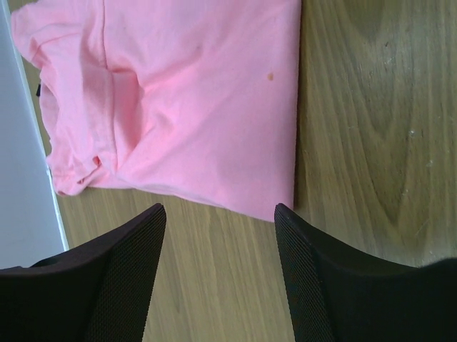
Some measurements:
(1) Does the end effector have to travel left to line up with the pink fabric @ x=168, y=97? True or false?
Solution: True.
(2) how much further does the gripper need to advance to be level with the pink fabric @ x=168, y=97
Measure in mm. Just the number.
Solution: 112
